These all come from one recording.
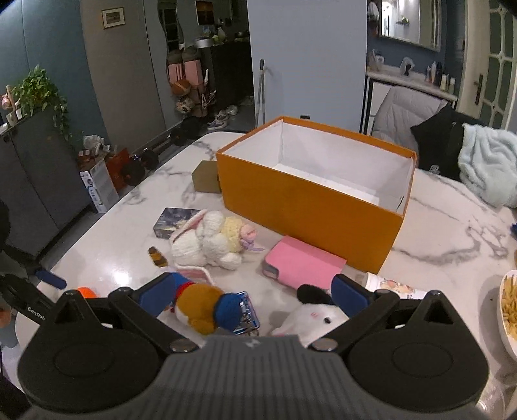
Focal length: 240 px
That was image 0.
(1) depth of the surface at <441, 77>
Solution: 53.9 inches
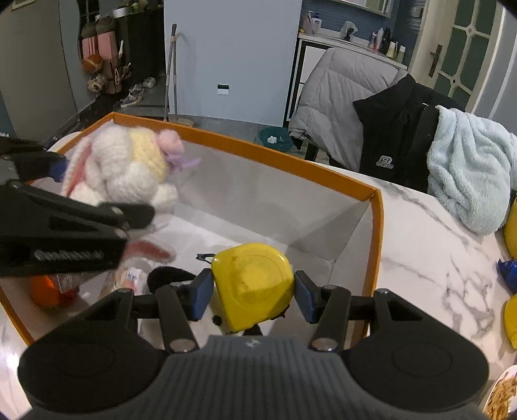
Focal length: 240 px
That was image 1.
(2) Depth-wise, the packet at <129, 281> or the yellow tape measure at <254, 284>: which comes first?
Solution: The yellow tape measure
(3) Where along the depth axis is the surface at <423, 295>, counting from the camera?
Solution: 9.2 inches
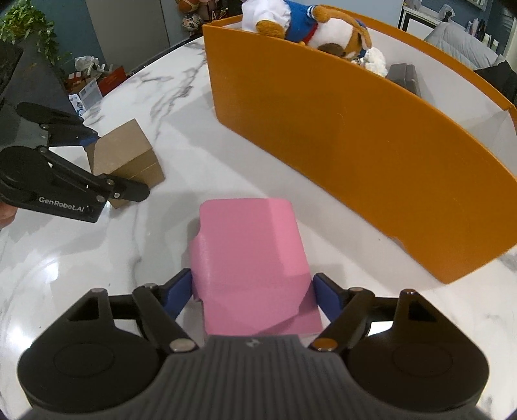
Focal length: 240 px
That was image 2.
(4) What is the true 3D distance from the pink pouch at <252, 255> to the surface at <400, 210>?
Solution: 3.9 inches
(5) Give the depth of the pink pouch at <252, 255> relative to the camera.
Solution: 5.0 inches
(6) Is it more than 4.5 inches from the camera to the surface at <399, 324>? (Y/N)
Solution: N
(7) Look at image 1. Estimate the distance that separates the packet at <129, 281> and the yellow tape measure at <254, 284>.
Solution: 5.5 inches
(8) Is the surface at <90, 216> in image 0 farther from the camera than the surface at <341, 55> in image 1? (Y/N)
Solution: Y
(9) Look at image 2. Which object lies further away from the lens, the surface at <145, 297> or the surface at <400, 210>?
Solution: The surface at <400, 210>
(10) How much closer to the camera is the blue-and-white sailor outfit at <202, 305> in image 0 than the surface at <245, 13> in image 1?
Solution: 33.5 inches
